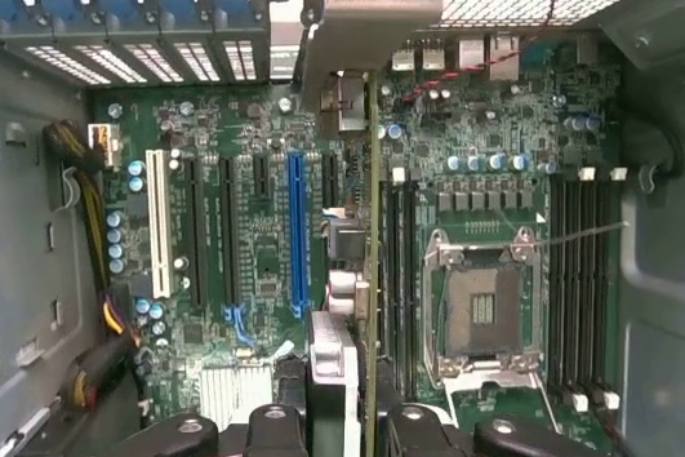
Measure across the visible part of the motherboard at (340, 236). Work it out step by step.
Actual size ~ 31.7 cm
Edges: (107, 227), (615, 248)
Apparent size = sqrt((615 - 107)**2 + (248 - 227)**2) = 508 px
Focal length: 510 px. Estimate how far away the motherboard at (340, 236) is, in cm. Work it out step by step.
Distance = focal length * actual size / apparent size = 510 * 31.7 / 508 = 31.8 cm
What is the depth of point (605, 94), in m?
0.316
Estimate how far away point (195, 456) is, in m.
0.094
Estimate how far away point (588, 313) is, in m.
0.325
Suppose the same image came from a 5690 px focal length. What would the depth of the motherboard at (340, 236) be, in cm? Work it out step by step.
Distance = focal length * actual size / apparent size = 5690 * 31.7 / 508 = 355.1 cm
